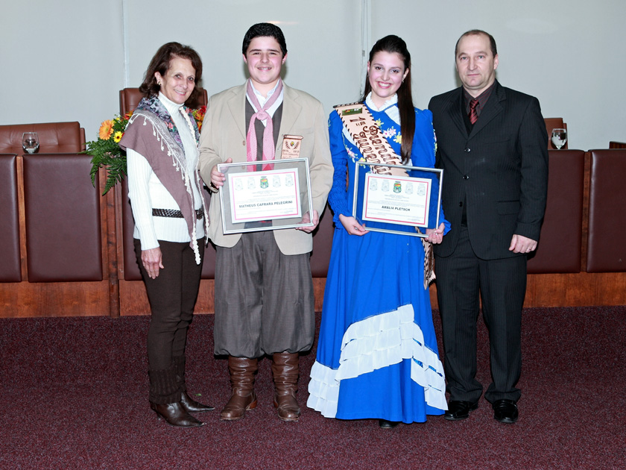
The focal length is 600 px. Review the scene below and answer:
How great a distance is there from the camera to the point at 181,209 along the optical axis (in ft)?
7.45

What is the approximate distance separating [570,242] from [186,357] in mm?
2082

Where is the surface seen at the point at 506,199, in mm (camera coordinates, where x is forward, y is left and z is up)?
(2373, -776, 142)

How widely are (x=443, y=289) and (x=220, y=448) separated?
110 centimetres

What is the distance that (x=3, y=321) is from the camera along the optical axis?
3.01 m

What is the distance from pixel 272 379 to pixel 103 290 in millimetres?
980

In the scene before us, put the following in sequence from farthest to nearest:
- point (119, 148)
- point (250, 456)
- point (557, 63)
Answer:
1. point (557, 63)
2. point (119, 148)
3. point (250, 456)

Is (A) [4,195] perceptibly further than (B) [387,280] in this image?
Yes

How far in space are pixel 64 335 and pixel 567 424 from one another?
2.37 m

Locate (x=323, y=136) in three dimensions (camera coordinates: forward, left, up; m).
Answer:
(2.37, -0.04, 0.39)

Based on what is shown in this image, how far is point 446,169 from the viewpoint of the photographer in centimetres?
245

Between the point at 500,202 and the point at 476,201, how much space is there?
0.10 meters

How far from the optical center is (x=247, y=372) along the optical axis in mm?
2508

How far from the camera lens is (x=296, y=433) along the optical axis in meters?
2.38

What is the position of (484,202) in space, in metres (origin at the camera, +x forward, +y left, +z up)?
(2.37, -0.69, 0.13)

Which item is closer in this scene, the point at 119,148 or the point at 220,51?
the point at 119,148

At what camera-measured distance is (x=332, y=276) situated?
2.47 m

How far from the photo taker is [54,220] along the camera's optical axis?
302cm

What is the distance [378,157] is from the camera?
91.0 inches

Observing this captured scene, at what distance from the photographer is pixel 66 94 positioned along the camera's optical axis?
5.65 meters

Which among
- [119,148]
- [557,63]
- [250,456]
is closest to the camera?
[250,456]

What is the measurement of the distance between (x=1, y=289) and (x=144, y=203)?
52.8 inches

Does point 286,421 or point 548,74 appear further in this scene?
point 548,74
